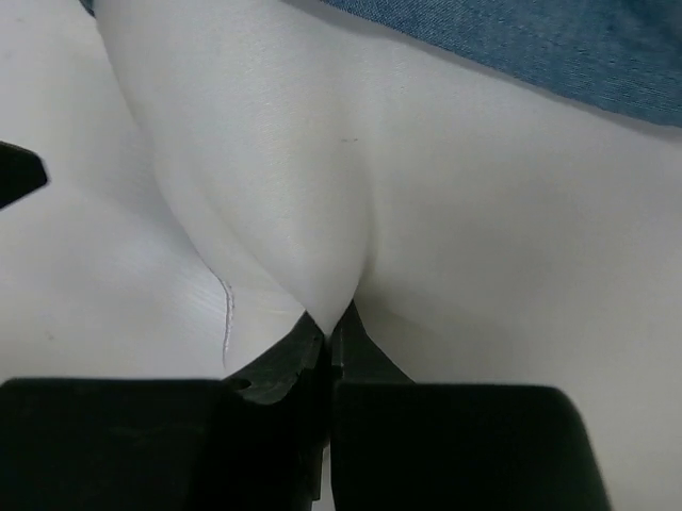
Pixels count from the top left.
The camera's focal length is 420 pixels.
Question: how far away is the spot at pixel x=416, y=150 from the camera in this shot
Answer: About 25.0 cm

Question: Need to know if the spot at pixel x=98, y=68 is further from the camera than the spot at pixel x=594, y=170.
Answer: Yes

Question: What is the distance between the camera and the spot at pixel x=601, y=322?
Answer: About 27.0 cm

